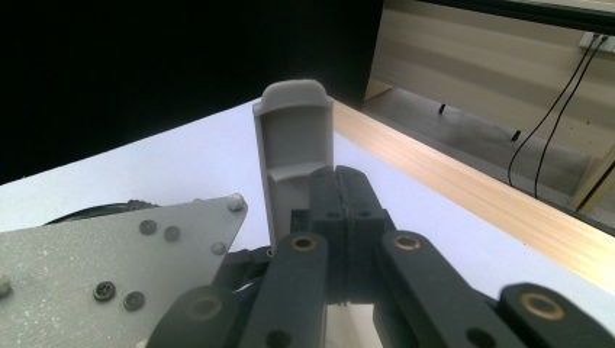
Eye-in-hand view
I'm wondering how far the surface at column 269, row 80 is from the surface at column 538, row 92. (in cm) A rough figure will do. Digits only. 96
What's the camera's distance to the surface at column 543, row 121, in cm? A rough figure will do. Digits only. 112
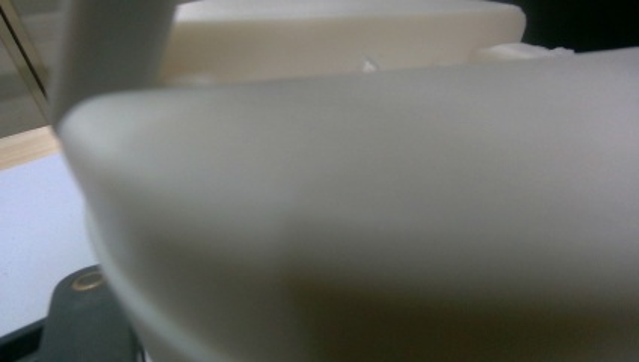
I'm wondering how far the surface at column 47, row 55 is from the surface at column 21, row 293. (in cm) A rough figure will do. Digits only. 123
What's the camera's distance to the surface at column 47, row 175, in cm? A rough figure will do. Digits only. 20
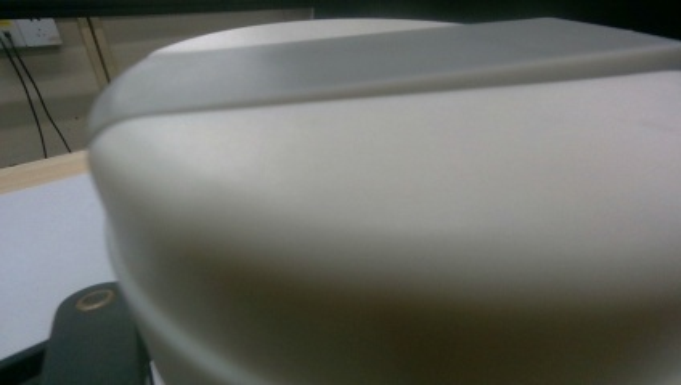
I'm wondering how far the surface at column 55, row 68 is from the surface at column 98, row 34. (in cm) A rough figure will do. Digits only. 17
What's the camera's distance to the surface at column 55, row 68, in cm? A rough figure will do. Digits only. 107
